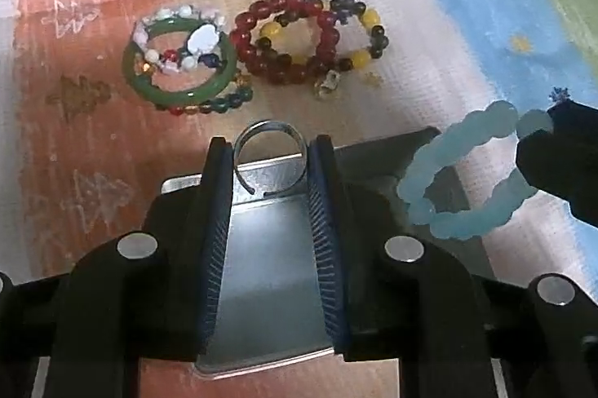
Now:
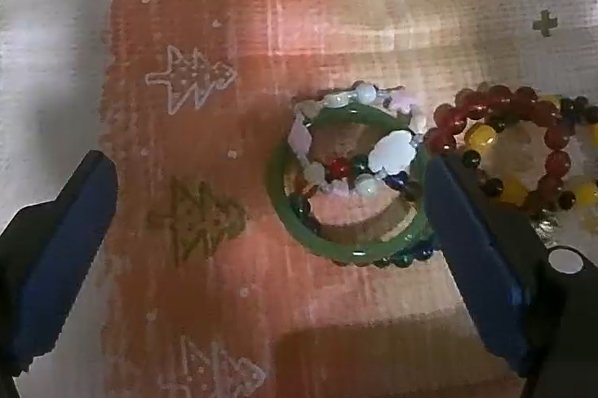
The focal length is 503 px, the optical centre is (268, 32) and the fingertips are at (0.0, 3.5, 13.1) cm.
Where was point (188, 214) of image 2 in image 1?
[73, 94]
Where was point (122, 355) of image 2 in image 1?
[35, 190]
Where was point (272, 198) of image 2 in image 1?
[128, 79]
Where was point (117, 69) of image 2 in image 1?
[22, 18]
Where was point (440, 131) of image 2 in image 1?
[240, 30]
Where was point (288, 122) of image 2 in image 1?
[133, 31]
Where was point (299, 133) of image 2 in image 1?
[140, 33]
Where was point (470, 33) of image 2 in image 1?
out of view
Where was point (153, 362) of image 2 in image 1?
[56, 191]
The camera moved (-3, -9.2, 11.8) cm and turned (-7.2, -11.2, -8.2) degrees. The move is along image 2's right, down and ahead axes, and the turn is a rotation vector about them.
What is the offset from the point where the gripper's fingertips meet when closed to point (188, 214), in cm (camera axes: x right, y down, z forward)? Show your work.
In image 1: (73, 94)
Lens distortion: noticeable, but triangulation still works here
Without the rotation = (73, 94) rotated by (7.2, 11.2, 8.2) degrees = (178, 9)
Parallax in y = 9 - 214 = -205 px
Pixels from centre = 9 - 32 = -23 px
Depth = (focal length * move down - pixels from centre * move ahead) / parallax = (503 * (-9.2) - (-23) * 11.8) / (-205) = (-4627.6 - (-271.4)) / (-205) = -4356.2 / (-205) = 21.2 cm
Right of the camera ≈ -3.6 cm
Down from the camera ≈ 8.2 cm
From the fingertips = (right, down, depth) - fingertips = (-3.6, 8.2, 21.2) - (0.0, 3.5, 13.1) = (-3.6, 4.7, 8.1) cm
Between the fingers? no
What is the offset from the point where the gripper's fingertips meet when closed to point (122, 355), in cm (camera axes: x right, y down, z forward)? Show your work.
In image 1: (35, 190)
Lens distortion: too large to triangulate
Depth by eye ≈ 16.9 cm
Right of the camera ≈ -6.0 cm
Down from the camera ≈ 13.3 cm
From the fingertips = (right, down, depth) - fingertips = (-6.0, 13.3, 16.9) - (0.0, 3.5, 13.1) = (-6.0, 9.8, 3.8) cm
Between the fingers? no
